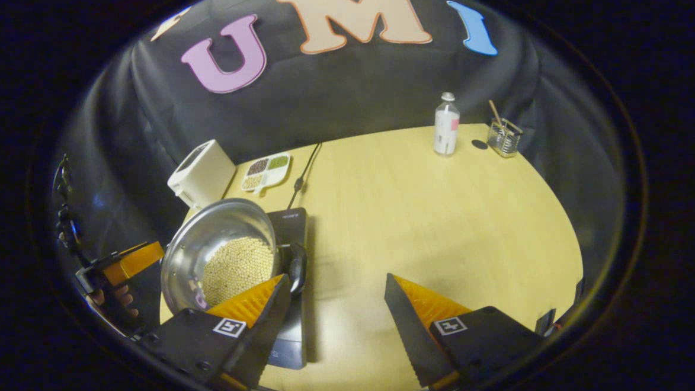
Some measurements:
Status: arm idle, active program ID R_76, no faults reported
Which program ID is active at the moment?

Program ID R_76

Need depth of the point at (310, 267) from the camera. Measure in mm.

326 millimetres

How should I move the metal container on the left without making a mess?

Hold it firmly and keep it level so the small pale pieces inside don't spill.

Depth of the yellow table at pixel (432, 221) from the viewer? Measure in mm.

344 millimetres

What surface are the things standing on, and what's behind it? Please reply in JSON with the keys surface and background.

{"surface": "light wood-coloured table", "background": "dark cloth with large colourful letters"}

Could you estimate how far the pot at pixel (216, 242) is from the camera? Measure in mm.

309 millimetres

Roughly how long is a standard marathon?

A standard marathon is about 42.2 kilometres long.

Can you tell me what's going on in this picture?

A gripper with orange-lined jaws is held over a table with a metal container of small pale pieces, a divided tray, a white appliance and a bottle, with large colourful letters on a dark cloth behind.

